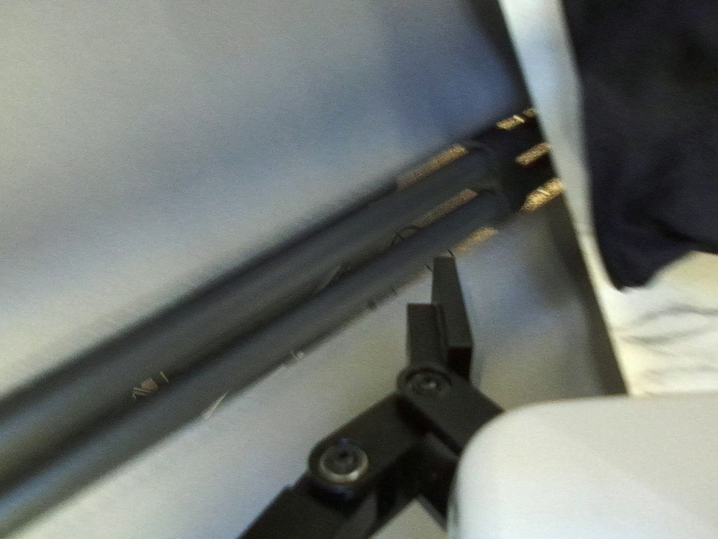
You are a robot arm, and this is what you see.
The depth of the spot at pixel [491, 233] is 28.6 centimetres.
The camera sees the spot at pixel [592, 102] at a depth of 22.2 centimetres.
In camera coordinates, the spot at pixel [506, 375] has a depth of 28.8 centimetres.
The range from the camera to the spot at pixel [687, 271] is 23.8 centimetres.
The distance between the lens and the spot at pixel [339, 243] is 22.6 centimetres.
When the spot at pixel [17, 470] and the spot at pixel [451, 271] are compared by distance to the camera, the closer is the spot at pixel [451, 271].
